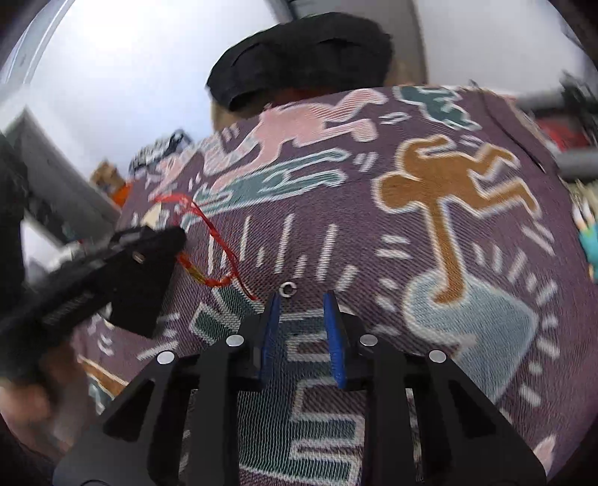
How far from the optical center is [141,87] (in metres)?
1.168

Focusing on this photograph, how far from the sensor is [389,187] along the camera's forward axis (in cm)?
20.1

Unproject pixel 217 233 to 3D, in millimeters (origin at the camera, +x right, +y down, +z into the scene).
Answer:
(-93, -6, 248)

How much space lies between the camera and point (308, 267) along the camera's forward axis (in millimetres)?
186

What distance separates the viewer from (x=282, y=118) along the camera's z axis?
329 mm

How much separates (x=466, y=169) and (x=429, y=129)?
81 millimetres

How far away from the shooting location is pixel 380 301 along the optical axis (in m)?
0.151

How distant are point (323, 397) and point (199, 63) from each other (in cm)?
179.0

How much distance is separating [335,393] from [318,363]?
0.96 inches

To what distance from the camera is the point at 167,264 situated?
0.775ft

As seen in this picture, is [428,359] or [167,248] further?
[167,248]

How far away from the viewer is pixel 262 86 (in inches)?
16.92

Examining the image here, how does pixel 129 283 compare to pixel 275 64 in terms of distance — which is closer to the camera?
pixel 129 283

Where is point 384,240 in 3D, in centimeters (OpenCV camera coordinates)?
(6.8, 0.0, 17.5)

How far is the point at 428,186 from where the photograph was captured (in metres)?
0.187

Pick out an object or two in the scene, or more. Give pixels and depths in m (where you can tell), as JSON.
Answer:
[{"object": "bracelet", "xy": [209, 239]}, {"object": "cloth", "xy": [449, 262], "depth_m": 0.145}, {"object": "small silver ring", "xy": [288, 289]}]

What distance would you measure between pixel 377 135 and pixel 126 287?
1.078ft

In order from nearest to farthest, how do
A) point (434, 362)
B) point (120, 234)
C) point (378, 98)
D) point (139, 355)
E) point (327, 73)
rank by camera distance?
point (434, 362)
point (139, 355)
point (120, 234)
point (378, 98)
point (327, 73)
